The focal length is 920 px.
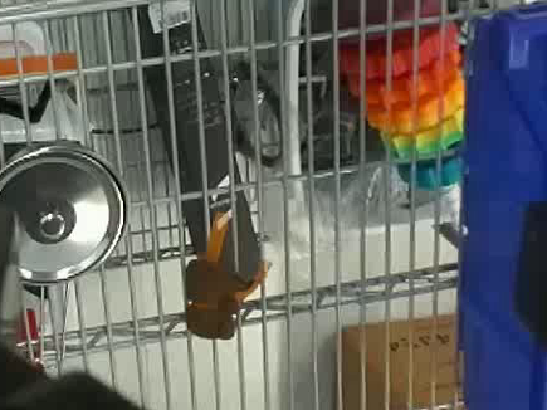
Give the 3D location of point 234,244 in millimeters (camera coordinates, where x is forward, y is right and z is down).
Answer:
(718, -31, 30)

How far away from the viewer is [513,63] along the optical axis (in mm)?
636

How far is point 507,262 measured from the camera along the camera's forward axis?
2.248 feet

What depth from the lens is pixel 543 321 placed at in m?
0.166

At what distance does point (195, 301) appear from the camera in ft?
2.379

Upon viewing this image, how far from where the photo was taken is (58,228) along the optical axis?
0.613m

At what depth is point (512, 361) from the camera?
712 millimetres

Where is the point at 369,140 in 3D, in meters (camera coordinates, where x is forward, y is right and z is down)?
(1.206, 0.117, -0.083)

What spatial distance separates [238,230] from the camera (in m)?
0.721

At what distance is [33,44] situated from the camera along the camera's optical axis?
978 millimetres

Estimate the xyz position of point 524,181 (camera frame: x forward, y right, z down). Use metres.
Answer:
(0.646, 0.161, -0.017)

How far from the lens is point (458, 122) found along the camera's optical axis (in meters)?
1.147
